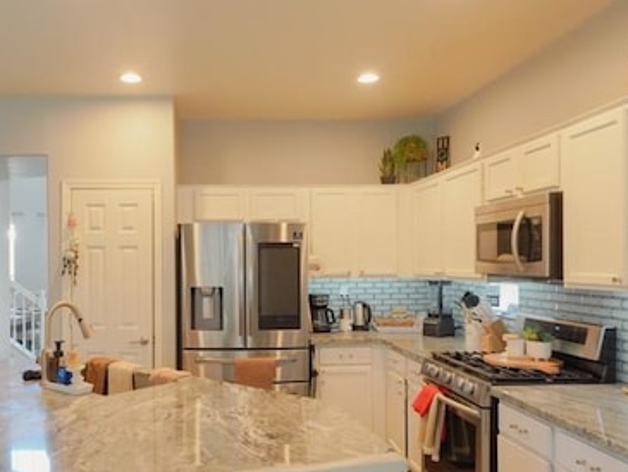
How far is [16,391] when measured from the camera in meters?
2.27

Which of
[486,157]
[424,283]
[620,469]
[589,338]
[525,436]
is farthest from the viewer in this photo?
[424,283]

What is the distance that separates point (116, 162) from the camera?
4201mm

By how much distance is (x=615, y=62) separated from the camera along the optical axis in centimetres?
322

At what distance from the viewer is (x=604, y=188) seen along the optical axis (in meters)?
2.71

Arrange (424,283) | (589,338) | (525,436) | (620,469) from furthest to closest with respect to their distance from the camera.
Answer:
1. (424,283)
2. (589,338)
3. (525,436)
4. (620,469)

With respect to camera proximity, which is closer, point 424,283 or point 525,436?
point 525,436

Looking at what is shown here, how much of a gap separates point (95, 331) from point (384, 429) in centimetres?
229

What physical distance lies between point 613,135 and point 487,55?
52.1 inches

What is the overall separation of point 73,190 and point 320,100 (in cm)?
201

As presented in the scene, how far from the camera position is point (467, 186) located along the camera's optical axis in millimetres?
4008

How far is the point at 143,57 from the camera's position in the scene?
341 cm

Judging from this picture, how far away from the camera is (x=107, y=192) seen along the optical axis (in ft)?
13.7

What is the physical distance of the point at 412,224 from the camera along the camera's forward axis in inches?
194

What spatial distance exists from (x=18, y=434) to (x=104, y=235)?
2633 millimetres

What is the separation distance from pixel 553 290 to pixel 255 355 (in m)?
1.96

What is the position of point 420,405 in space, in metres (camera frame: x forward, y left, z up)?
(3.50, -0.61, -0.99)

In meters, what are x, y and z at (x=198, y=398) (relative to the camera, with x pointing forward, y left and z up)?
(2.22, 0.45, -0.64)

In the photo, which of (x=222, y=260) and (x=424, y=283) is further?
(x=424, y=283)

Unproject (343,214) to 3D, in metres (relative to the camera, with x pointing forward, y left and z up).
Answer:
(4.89, -0.22, 0.17)

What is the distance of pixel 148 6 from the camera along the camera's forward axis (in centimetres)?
274

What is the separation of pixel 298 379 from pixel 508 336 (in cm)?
149

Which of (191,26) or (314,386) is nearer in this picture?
(191,26)
